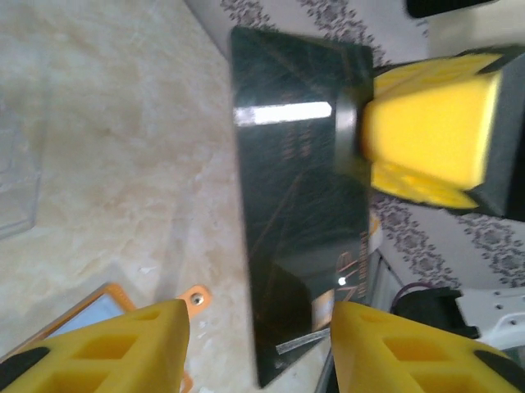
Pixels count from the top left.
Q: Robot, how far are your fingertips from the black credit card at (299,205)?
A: Approximately 3.4 centimetres
